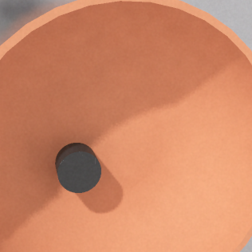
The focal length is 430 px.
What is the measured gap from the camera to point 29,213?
0.198 meters

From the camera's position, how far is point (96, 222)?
21.4 centimetres

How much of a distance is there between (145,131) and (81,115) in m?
0.033

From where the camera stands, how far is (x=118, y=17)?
17.4 centimetres

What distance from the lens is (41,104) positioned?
0.640 ft

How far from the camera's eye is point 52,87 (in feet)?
0.636

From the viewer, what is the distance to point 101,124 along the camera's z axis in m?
0.206

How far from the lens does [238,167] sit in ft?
0.671

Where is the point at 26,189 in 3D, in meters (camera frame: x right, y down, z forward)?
(-0.046, 0.029, 0.199)

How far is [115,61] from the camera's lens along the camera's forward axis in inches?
7.77

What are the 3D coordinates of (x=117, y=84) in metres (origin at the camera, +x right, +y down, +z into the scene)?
(-0.004, -0.020, 0.202)

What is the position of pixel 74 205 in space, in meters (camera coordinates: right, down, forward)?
(-0.025, 0.039, 0.212)

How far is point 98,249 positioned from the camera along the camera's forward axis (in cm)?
20.9
